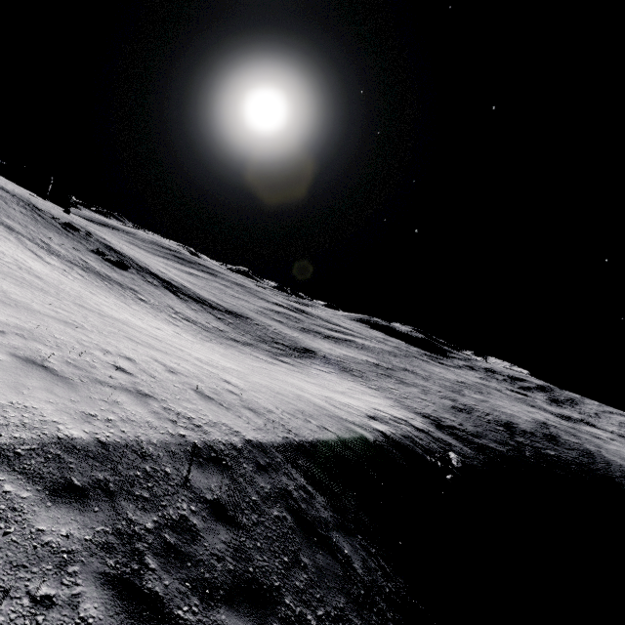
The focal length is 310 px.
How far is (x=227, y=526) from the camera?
513 cm

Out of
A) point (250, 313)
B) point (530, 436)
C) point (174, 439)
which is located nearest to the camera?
point (174, 439)

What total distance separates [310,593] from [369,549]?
3.66m

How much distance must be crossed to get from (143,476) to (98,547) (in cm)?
118

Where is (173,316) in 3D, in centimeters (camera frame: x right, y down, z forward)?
(-1446, 46, 3247)

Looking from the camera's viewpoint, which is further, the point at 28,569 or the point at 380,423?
the point at 380,423

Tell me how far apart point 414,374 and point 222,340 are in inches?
1782

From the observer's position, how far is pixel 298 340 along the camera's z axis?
54594 millimetres

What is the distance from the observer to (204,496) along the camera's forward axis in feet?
17.2

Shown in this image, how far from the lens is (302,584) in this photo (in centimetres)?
546

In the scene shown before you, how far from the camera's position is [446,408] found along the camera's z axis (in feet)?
145

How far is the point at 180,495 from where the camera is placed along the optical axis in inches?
192

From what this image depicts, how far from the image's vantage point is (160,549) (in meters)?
4.02

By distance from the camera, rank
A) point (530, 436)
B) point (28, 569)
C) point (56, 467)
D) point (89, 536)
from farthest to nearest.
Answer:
point (530, 436)
point (56, 467)
point (89, 536)
point (28, 569)

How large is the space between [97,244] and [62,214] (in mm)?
9414

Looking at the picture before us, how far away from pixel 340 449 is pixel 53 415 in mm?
9959

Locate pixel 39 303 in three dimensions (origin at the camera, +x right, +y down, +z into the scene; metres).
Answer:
(-8.34, -0.28, 9.55)

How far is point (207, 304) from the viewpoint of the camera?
161 ft

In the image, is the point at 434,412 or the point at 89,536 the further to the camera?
the point at 434,412

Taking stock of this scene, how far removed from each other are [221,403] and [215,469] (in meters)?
3.29

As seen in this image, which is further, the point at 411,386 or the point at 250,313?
the point at 250,313

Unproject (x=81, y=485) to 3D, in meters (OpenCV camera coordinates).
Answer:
(-2.85, 2.14, 3.85)

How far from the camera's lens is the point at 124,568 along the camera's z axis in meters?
3.50
